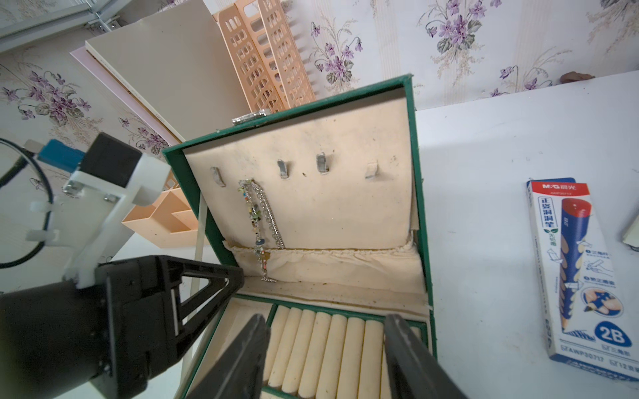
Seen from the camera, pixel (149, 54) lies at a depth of 13 inches.
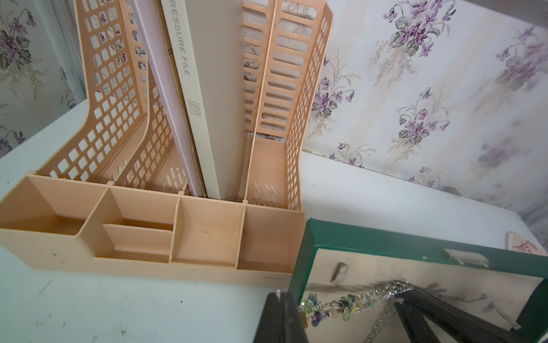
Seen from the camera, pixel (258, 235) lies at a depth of 13 inches.
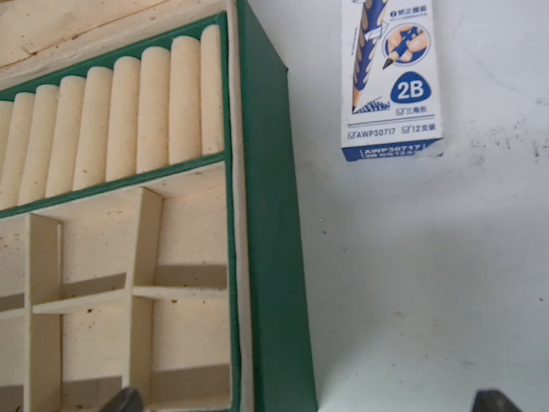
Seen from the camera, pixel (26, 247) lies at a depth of 7 inches.
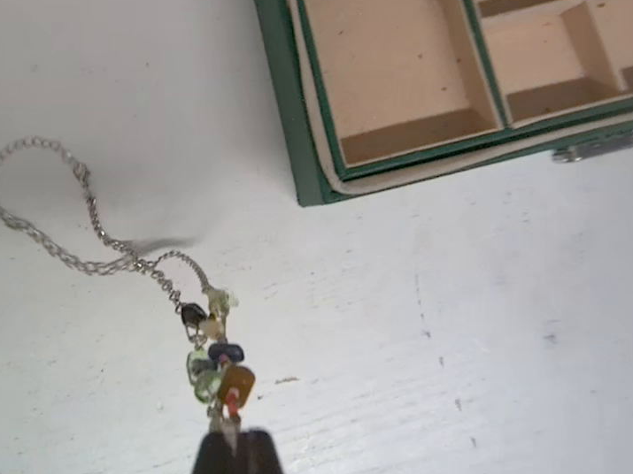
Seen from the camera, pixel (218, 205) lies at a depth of 11 inches.
